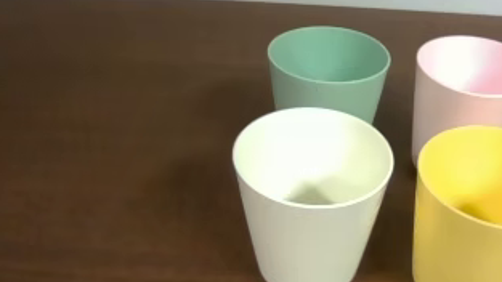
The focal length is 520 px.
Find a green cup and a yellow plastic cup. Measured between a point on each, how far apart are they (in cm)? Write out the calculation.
Green cup: pixel (327, 60), depth ≈ 36.9 cm
Yellow plastic cup: pixel (499, 189), depth ≈ 29.1 cm
Offset in the image plane ≈ 13.1 cm
Depth offset = 36.9 - 29.1 = 7.8 cm
Straight-line distance = √(offset in the image plane² + depth offset²) = √(13.1² + 7.8²) = 15.2 cm
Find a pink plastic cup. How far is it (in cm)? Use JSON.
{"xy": [478, 76], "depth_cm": 36.2}
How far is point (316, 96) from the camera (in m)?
0.31
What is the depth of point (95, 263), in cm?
30.5
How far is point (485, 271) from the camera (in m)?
0.25
